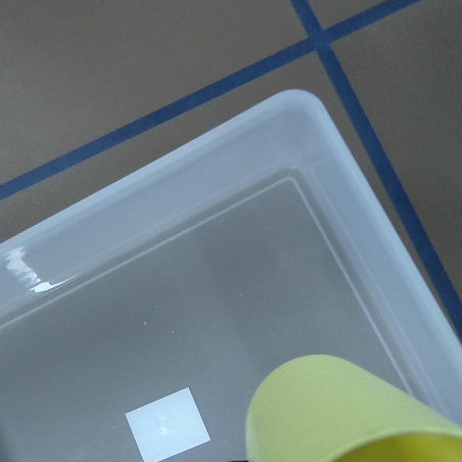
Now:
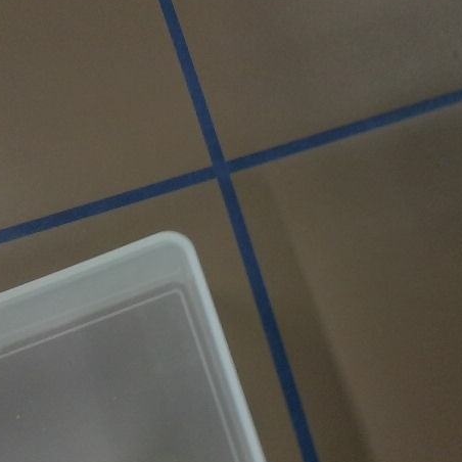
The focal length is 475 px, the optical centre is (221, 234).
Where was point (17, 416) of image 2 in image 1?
[142, 325]
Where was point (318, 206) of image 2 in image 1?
[438, 64]
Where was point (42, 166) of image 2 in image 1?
[124, 67]
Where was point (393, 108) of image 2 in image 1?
out of view
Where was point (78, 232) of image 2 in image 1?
[173, 132]
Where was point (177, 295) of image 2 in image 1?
[290, 183]
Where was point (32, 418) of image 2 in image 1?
[156, 326]
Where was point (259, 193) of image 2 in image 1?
[366, 59]
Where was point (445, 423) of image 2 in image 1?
out of view
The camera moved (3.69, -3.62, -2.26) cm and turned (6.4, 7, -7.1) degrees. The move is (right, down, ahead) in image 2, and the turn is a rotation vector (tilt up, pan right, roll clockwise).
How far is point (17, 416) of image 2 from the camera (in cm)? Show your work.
Match in image 1: (142, 325)
Lens distortion: small
Corrected for the turn = (142, 325) rotated by (-6.4, -7, 7.1) degrees = (63, 370)
Shift in x = 63 - 17 = 46 px
Pixels from centre = 63 - 221 = -158 px
Depth = (focal length * move right - pixels from centre * move ahead) / shift = (475 * 3.69 - (-158) * (-2.26)) / 46 = (1752.75 - 357.08) / 46 = 1395.67 / 46 = 30.3 cm
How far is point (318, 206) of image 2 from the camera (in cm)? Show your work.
Match in image 1: (438, 64)
Lens distortion: small
Corrected for the turn = (438, 64) rotated by (-6.4, -7, 7.1) degrees = (381, 150)
Shift in x = 381 - 318 = 63 px
Pixels from centre = 381 - 221 = 160 px
Depth = (focal length * move right - pixels from centre * move ahead) / shift = (475 * 3.69 - 160 * (-2.26)) / 63 = (1752.75 - (-361.6)) / 63 = 2114.35 / 63 = 33.6 cm
